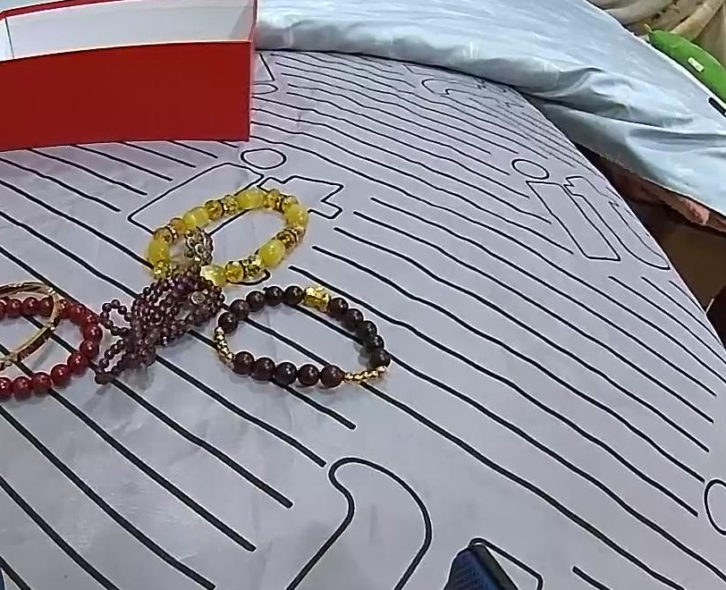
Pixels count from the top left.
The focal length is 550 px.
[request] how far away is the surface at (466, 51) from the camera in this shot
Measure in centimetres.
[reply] ~50.1 centimetres
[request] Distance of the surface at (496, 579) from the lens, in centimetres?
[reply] ~9.8 centimetres
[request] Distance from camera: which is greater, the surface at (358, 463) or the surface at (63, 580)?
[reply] the surface at (358, 463)
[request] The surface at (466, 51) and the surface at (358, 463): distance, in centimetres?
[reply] ~45.0 centimetres
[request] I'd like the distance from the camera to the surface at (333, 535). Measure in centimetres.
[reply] ~15.7 centimetres
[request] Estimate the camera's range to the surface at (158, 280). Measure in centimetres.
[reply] ~21.9 centimetres
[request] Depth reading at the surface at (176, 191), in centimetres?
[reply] ~27.7 centimetres
